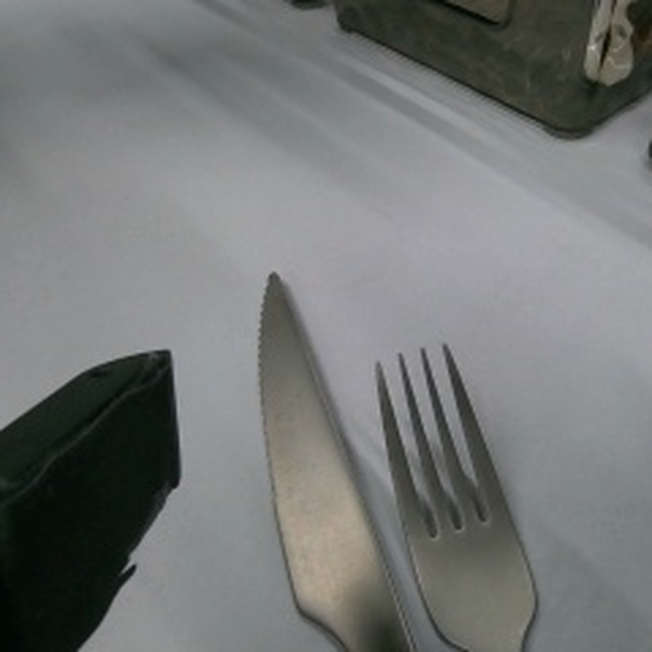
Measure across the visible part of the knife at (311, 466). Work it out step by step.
Real size ≈ 1.8 cm
Opposite edges: (273, 479), (345, 456)
Size in pixels = √((345 - 273)² + (479 - 456)²) = 76 px
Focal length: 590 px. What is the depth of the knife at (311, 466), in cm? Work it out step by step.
Distance = focal length × real size / size in pixels = 590 × 1.8 / 76 = 14.0 cm
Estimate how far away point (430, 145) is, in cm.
22.2
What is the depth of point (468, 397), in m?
0.152
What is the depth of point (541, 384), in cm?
15.3
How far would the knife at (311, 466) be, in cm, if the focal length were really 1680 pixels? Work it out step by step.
Distance = focal length × real size / size in pixels = 1680 × 1.8 / 76 = 39.8 cm
